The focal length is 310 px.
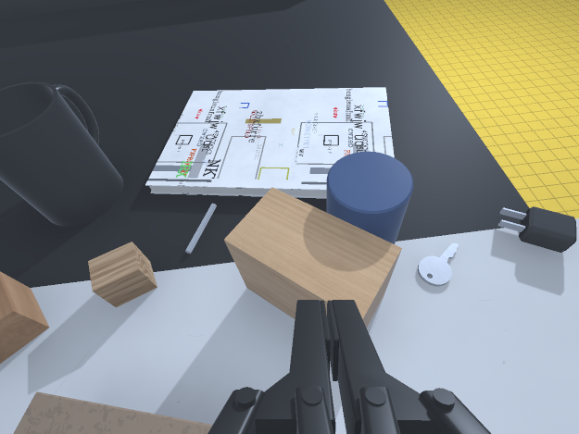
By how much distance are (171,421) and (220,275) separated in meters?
0.11

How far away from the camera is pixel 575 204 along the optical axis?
1001 millimetres

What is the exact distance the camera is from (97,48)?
52.7 centimetres

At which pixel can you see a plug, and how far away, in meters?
(543, 228), 0.228 meters

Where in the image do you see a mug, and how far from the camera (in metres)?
(52, 153), 0.244 metres

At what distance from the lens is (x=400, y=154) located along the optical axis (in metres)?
0.32

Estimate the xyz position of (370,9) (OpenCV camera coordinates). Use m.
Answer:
(0.134, -0.345, 0.522)

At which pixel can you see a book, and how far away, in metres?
(270, 140), 0.327 metres

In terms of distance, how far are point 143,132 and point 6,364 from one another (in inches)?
10.08

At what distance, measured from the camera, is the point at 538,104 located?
1.31m

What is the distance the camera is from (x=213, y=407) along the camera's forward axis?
0.20m

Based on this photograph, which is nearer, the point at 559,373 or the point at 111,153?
the point at 559,373

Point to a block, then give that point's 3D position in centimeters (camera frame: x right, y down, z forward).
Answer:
(309, 256), at (1.1, 2.2, 17.4)

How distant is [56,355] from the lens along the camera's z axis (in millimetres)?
224

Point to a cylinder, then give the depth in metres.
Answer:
(370, 192), 0.179 metres

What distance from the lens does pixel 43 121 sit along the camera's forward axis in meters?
0.23

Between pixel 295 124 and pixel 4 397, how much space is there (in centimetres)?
32.2

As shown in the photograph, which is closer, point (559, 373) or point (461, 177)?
point (559, 373)

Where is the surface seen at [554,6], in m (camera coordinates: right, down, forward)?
(1.525, -1.215, 1.806)

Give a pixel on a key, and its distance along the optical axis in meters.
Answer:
(437, 267), 0.234 meters

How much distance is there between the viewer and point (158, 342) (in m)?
0.22

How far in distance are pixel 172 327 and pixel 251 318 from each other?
0.189 ft

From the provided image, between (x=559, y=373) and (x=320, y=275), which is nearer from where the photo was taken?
(x=320, y=275)
